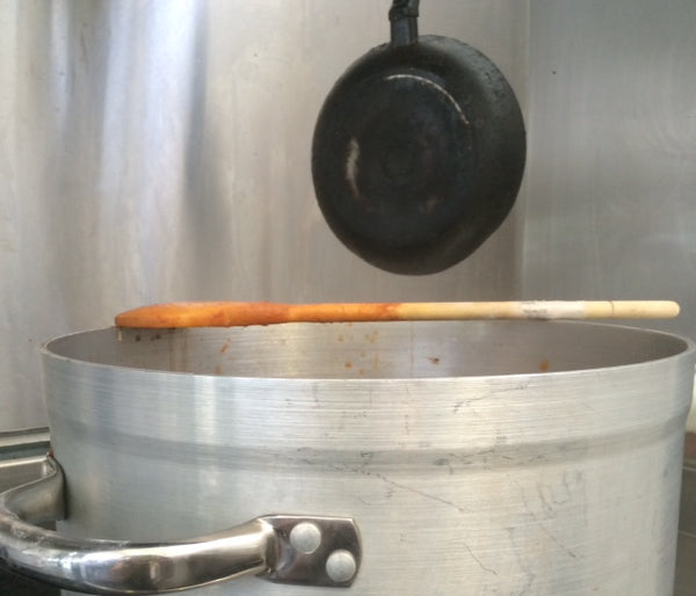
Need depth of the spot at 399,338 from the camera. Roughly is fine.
Depth: 821 mm.
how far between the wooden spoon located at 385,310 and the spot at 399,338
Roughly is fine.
That's roughly 91 mm.
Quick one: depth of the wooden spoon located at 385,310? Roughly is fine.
733 mm from the camera.
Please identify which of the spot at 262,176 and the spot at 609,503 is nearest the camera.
The spot at 609,503, it seems.
